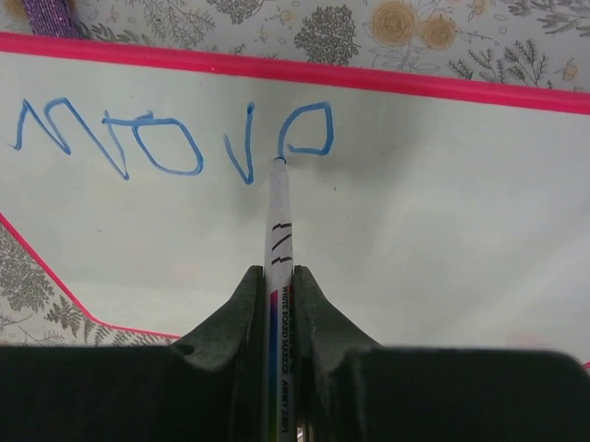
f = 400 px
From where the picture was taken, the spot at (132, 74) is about 14.8 cm away.
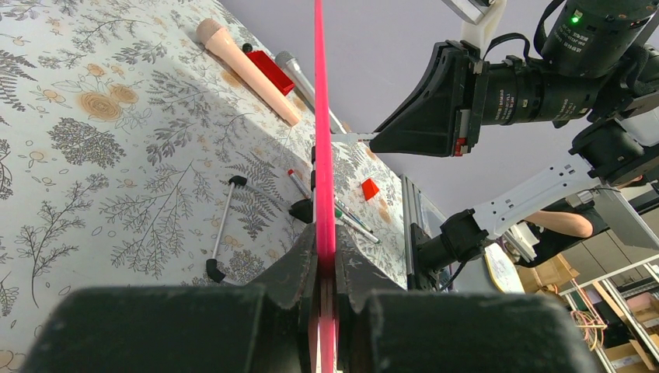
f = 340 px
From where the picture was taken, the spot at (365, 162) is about 81.7 cm away.
